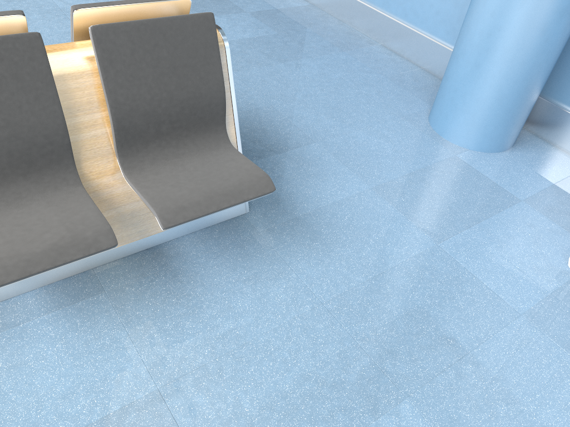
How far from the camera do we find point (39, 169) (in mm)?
1785

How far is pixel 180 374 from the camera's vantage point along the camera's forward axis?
175cm

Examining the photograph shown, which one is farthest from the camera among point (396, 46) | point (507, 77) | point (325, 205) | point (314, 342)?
point (396, 46)

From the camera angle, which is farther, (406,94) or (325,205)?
(406,94)

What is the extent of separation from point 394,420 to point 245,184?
102 centimetres

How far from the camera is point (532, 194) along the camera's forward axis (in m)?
2.87

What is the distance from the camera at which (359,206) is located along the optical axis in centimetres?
259

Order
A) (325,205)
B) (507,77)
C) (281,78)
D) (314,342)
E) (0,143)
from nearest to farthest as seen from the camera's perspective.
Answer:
1. (0,143)
2. (314,342)
3. (325,205)
4. (507,77)
5. (281,78)

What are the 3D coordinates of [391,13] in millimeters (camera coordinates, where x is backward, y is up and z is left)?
(-4157, 1685, -893)

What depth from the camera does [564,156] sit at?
325 centimetres

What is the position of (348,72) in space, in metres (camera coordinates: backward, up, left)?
(-3.80, 1.09, -0.49)

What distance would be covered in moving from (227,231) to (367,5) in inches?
115

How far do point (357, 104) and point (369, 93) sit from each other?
209mm

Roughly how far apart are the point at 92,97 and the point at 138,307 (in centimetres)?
82

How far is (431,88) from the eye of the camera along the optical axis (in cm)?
378

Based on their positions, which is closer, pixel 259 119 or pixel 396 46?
pixel 259 119

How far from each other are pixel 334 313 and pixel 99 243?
0.97 metres

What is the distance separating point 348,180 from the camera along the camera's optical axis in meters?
2.75

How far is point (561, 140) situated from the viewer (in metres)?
3.30

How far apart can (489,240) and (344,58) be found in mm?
2105

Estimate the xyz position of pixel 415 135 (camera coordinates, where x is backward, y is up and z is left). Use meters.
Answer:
(-3.21, 0.50, -0.85)

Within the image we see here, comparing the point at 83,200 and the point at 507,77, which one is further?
the point at 507,77

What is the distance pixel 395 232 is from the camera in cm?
247
